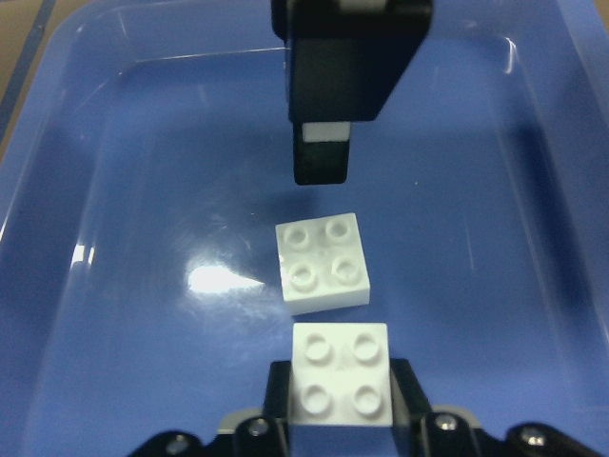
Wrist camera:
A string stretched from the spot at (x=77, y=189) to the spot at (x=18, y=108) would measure 85 millimetres.
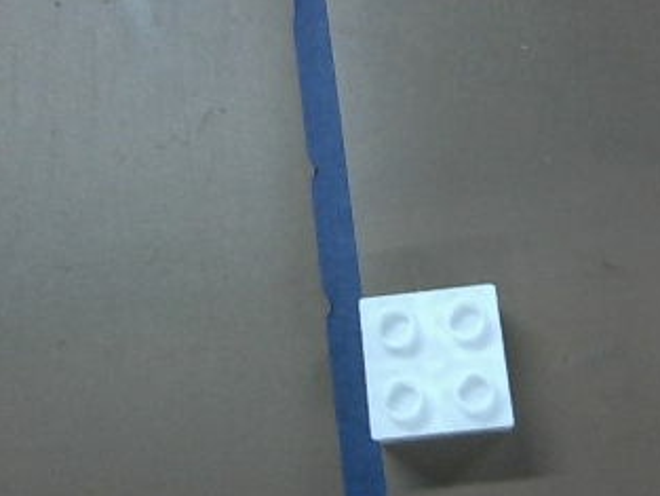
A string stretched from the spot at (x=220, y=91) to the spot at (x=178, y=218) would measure 37 millimetres.
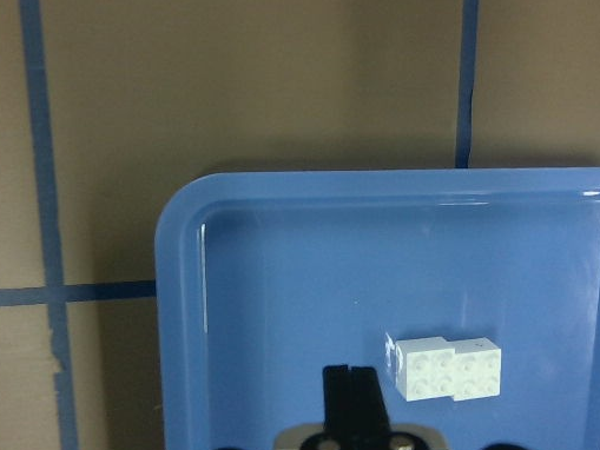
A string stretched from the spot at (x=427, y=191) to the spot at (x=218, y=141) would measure 120 millimetres.
